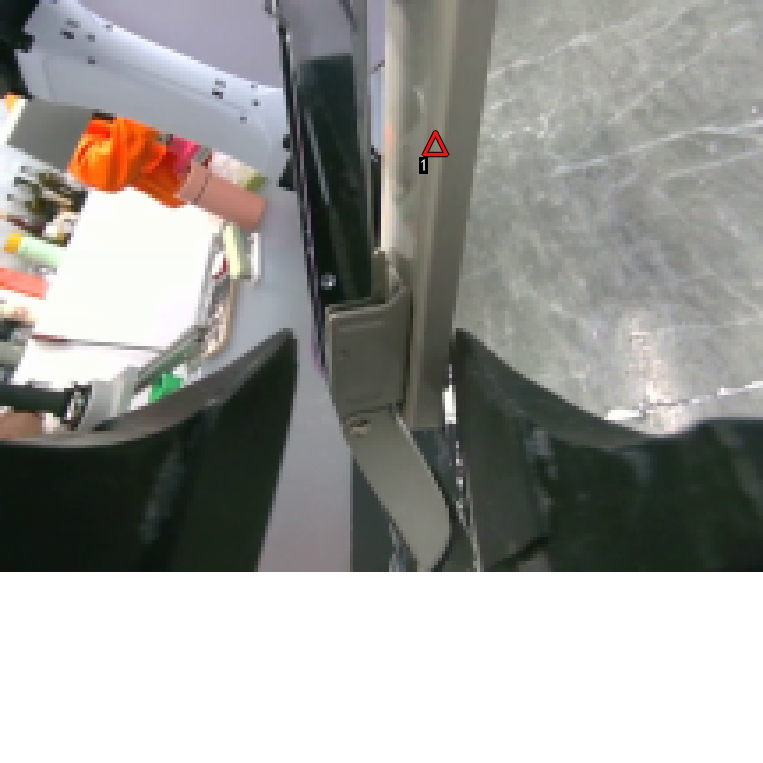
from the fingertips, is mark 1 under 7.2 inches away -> yep
